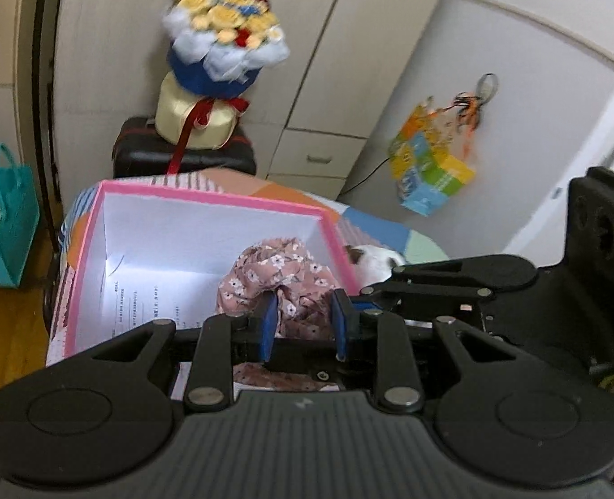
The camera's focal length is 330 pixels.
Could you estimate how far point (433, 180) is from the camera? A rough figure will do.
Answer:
31 inches
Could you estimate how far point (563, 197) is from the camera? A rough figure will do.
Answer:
24 inches
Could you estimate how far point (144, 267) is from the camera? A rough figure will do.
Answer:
12 inches
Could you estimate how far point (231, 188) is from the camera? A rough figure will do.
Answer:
19 inches
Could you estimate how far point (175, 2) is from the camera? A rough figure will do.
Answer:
18 inches
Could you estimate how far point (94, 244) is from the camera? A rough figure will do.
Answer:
9 inches
